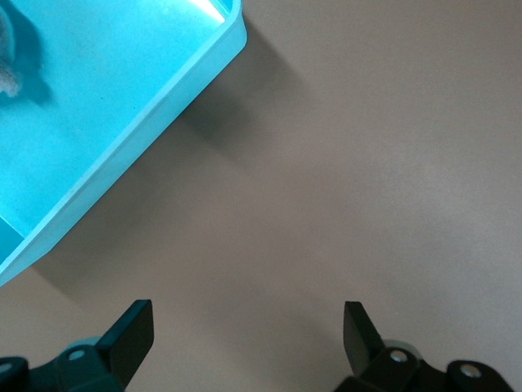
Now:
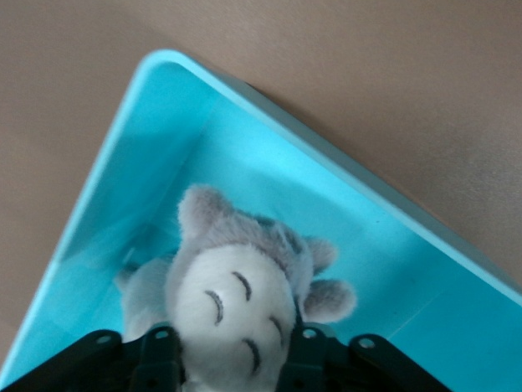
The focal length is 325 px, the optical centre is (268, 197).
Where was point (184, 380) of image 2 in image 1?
on the gripper
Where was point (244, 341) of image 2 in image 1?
out of view
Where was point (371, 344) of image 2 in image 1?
on the gripper
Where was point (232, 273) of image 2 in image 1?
out of view
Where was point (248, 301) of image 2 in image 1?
out of view
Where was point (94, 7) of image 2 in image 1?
out of view
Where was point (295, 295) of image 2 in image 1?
moved
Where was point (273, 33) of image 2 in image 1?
out of view
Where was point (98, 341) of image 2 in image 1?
on the gripper
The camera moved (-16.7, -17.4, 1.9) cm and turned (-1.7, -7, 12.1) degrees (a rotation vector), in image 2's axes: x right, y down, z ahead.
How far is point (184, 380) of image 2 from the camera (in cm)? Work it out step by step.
Match in image 1: it moves with the camera, so can't triangulate
Depth by eye ~ 8.7 cm
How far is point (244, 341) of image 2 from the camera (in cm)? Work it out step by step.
Match in image 1: out of view, so can't triangulate
Depth by eye ~ 10.5 cm
